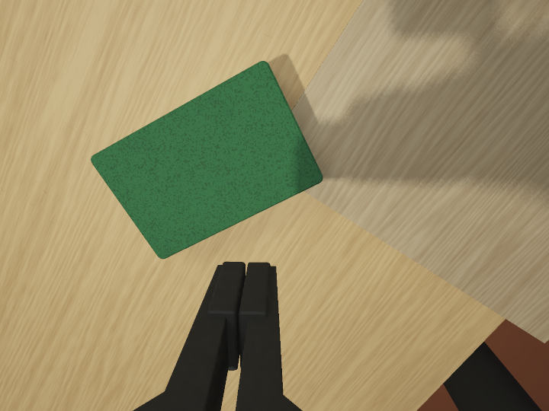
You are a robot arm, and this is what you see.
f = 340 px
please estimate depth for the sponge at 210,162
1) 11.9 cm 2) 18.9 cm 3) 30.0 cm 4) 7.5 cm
2) 18.9 cm
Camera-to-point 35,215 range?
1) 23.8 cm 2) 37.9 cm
1) 23.8 cm
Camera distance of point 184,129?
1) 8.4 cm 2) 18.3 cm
2) 18.3 cm
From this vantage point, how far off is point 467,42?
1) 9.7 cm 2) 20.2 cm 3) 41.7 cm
2) 20.2 cm
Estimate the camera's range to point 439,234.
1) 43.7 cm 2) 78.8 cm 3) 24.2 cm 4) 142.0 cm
3) 24.2 cm
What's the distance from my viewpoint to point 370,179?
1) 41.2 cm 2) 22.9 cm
2) 22.9 cm
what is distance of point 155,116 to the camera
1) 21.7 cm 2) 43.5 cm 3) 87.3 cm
1) 21.7 cm
